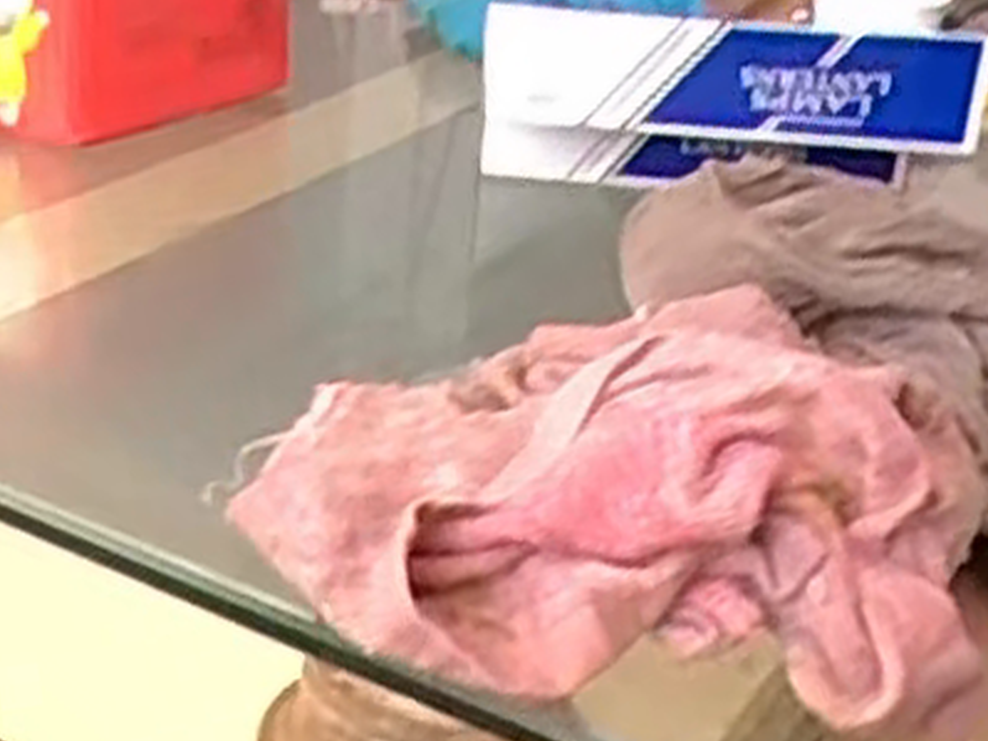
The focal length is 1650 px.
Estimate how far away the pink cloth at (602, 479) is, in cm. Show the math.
Edges: (264, 460), (972, 536)
Actual size ≈ 20.4 cm
Size in the image = sqrt((972 - 264)^2 + (536 - 460)^2) = 712 px
Depth = focal length * actual size / size in the image = 1650 * 20.4 / 712 = 47.3 cm
